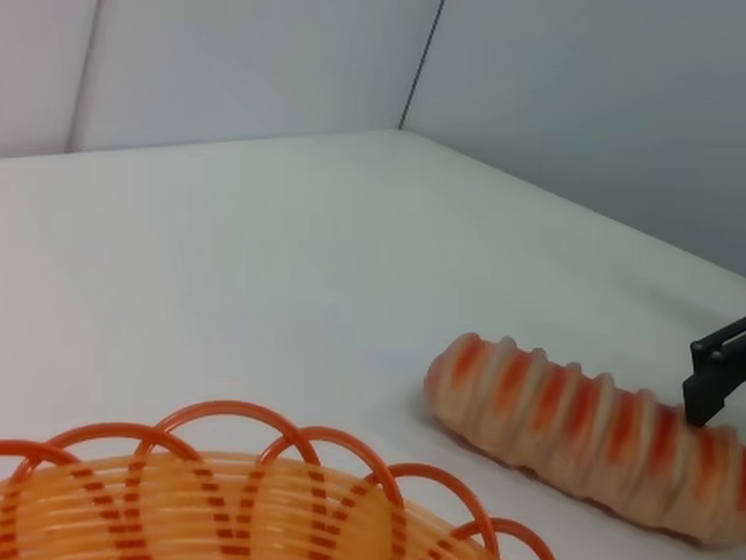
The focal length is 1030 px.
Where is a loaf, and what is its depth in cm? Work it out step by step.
Position in the image: (602, 442)
Opposite edges: (575, 496), (622, 391)
Span in the image = √((622 - 575)² + (496 - 391)²) = 115 px
Physical span ≈ 4.9 cm
Distance = focal length · physical span / span in the image = 1030 · 4.9 / 115 = 43.9 cm
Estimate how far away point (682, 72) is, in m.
0.936
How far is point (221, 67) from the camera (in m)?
0.682
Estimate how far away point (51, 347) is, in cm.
42.0
